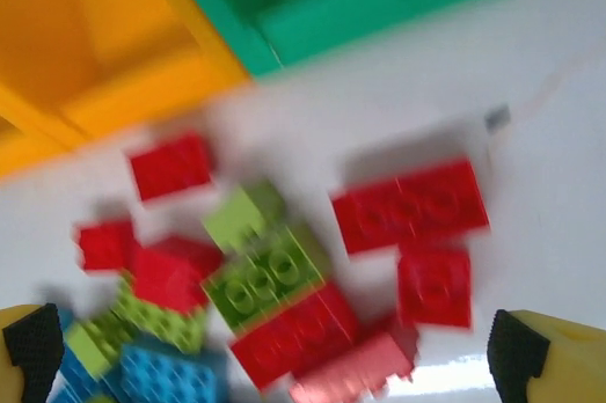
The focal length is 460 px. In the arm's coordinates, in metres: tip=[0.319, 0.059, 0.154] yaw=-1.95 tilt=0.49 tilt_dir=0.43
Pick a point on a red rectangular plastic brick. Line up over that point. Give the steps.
Red rectangular plastic brick: pixel (174, 166)
Spot straight below the gripper: (373, 205)
Offset right in the image ≈ -0.108 m
Offset up in the image ≈ 0.012 m
Image right, in the arm's axes = (cos(yaw), sin(yaw)) = (cos(-1.95), sin(-1.95)) = (-0.370, -0.929)
Image up, in the arm's axes = (-sin(yaw), cos(yaw)) = (0.929, -0.370)
Move = offset right · image right + offset up · image up = -0.108 · (-0.370, -0.929) + 0.012 · (0.929, -0.370) = (0.051, 0.096) m
Goal = tip + move = (0.319, 0.059) + (0.051, 0.096) = (0.370, 0.155) m
Length of the move = √(0.051² + 0.096²) = 0.109 m
Lined up to begin with (within 0.02 m)? 0.109 ≥ 0.02, so no
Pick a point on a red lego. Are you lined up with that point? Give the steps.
Red lego: pixel (429, 205)
Spot straight below the gripper: (373, 205)
Offset right in the image ≈ 0.024 m
Offset up in the image ≈ 0.002 m
Image right, in the arm's axes = (cos(yaw), sin(yaw)) = (cos(-1.95), sin(-1.95)) = (-0.370, -0.929)
Image up, in the arm's axes = (-sin(yaw), cos(yaw)) = (0.929, -0.370)
Move = offset right · image right + offset up · image up = 0.024 · (-0.370, -0.929) + 0.002 · (0.929, -0.370) = (-0.007, -0.023) m
Goal = tip + move = (0.319, 0.059) + (-0.007, -0.023) = (0.312, 0.036) m
Length of the move = √((-0.007)² + (-0.023)²) = 0.024 m
Lined up (within 0.02 m)? 0.024 ≥ 0.02, so no
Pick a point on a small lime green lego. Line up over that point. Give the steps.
Small lime green lego: pixel (254, 206)
Spot straight below the gripper: (373, 205)
Offset right in the image ≈ -0.057 m
Offset up in the image ≈ -0.005 m
Image right, in the arm's axes = (cos(yaw), sin(yaw)) = (cos(-1.95), sin(-1.95)) = (-0.370, -0.929)
Image up, in the arm's axes = (-sin(yaw), cos(yaw)) = (0.929, -0.370)
Move = offset right · image right + offset up · image up = -0.057 · (-0.370, -0.929) + (-0.005) · (0.929, -0.370) = (0.016, 0.055) m
Goal = tip + move = (0.319, 0.059) + (0.016, 0.055) = (0.335, 0.114) m
Length of the move = √(0.016² + 0.055²) = 0.057 m
Lined up to begin with (within 0.02 m)? 0.057 ≥ 0.02, so no
